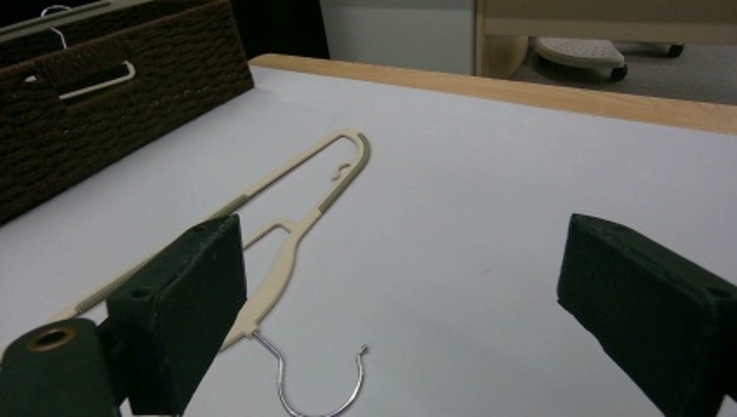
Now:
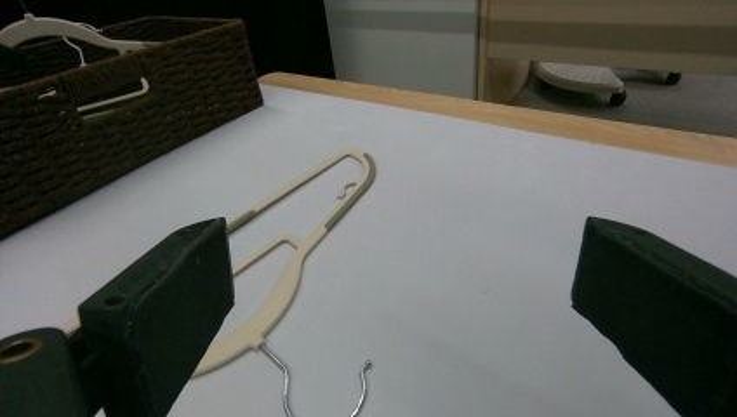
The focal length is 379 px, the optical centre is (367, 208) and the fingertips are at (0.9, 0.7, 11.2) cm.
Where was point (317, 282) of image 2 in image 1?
[311, 266]
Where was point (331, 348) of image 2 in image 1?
[326, 333]
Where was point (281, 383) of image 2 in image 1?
[275, 371]
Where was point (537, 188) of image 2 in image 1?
[537, 164]
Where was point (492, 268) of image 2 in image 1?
[489, 248]
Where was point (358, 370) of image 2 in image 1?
[355, 356]
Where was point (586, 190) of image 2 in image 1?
[587, 164]
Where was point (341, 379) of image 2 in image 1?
[337, 365]
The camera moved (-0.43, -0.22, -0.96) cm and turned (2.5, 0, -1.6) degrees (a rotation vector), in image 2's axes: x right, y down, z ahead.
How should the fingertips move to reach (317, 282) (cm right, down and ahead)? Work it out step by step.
Match in image 1: (311, 266)
Lens distortion: small
Corrected for the turn = (311, 266) rotated by (-2.5, 0, 1.6) degrees = (309, 281)
Parallax in x = 309 - 317 = -8 px, too small to triangulate
Estimated depth ≈ 27.4 cm
Right of the camera = (x - centre x) * depth / focal length = (317 - 367) * 27.4 / 379 = -3.6 cm
Down from the camera = (y - centre y) * depth / focal length = (282 - 208) * 27.4 / 379 = 5.3 cm
Offset = (right, down, depth) - fingertips = (-3.6, 5.3, 27.4) - (0.9, 0.7, 11.2) = (-4.5, 4.6, 16.2) cm
Is that point where the fingertips would close? no
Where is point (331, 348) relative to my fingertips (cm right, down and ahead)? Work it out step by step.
Match in image 1: (326, 333)
Lens distortion: small
Corrected for the turn = (326, 333) rotated by (-2.5, 0, 1.6) degrees = (322, 350)
Parallax in x = 322 - 331 = -9 px, too small to triangulate
Estimated depth ≈ 23.1 cm
Right of the camera = (x - centre x) * depth / focal length = (331 - 367) * 23.1 / 379 = -2.2 cm
Down from the camera = (y - centre y) * depth / focal length = (348 - 208) * 23.1 / 379 = 8.5 cm
Offset = (right, down, depth) - fingertips = (-2.2, 8.5, 23.1) - (0.9, 0.7, 11.2) = (-3.1, 7.8, 11.9) cm
Is that point where the fingertips would close? no
